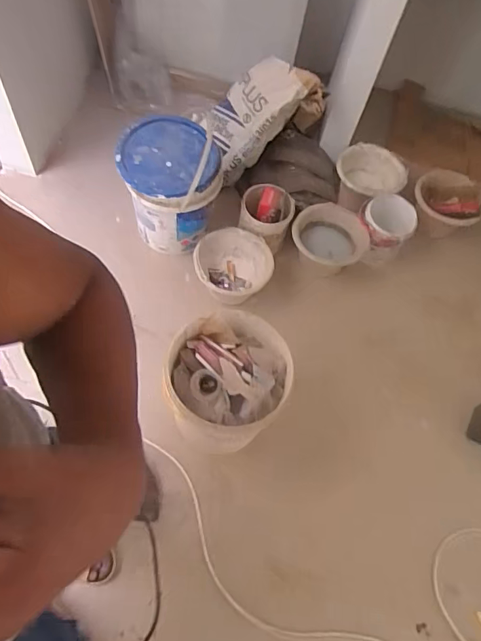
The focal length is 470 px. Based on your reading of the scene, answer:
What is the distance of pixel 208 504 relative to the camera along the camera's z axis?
1.286 m

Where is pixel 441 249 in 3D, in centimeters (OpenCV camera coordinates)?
(81.1, -28.7, 189.3)

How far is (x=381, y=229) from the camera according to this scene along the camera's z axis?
4.950ft

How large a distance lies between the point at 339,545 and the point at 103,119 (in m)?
1.586

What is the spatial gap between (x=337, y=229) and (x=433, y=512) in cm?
91.8

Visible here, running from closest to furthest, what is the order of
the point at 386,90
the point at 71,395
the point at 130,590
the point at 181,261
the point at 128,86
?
the point at 71,395, the point at 130,590, the point at 181,261, the point at 128,86, the point at 386,90

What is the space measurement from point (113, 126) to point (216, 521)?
4.501 ft

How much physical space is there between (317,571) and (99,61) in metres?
1.798

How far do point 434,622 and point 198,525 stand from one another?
2.174 ft

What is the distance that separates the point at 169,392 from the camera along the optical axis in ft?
3.447

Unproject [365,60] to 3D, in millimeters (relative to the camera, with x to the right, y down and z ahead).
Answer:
(373, -772, 1394)

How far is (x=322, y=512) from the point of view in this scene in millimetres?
1353

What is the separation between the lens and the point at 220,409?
1.096m

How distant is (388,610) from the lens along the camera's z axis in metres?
1.225

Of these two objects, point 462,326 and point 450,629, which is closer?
point 450,629

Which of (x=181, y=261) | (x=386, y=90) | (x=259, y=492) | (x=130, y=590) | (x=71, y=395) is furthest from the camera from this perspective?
(x=386, y=90)

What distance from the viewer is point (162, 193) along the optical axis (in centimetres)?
127.9

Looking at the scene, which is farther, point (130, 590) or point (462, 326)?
point (462, 326)

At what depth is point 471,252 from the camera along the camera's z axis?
6.082 ft

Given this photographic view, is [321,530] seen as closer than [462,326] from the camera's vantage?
Yes

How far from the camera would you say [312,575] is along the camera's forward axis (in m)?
1.243

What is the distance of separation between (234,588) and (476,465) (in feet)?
2.630

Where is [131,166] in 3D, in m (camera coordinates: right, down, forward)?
(-0.309, -0.438, 1.330)
